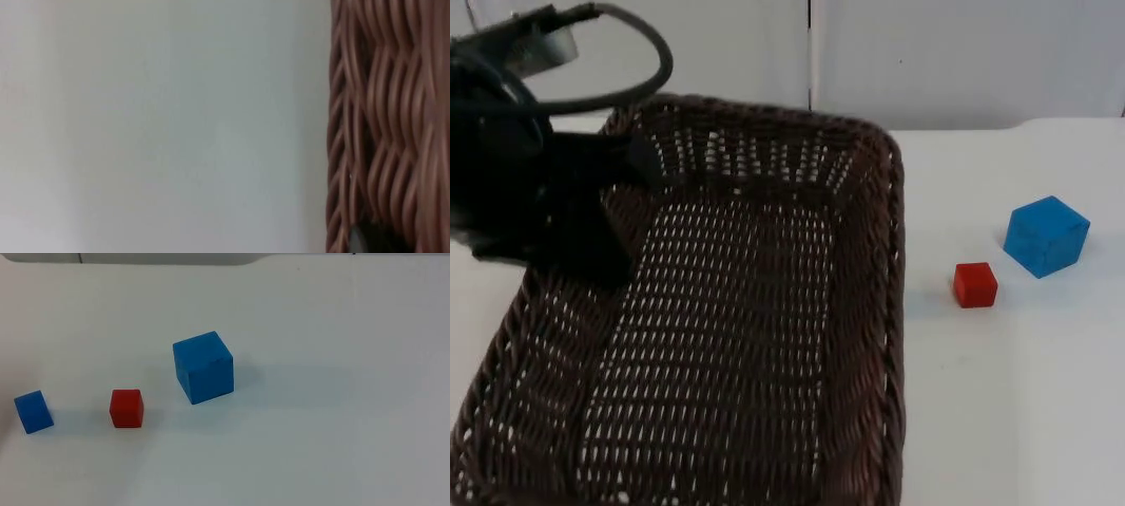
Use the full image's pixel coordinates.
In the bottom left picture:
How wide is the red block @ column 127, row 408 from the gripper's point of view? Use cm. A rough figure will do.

about 3 centimetres

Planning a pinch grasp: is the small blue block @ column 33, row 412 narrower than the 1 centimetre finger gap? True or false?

false

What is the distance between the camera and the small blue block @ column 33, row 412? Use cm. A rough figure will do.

about 52 centimetres

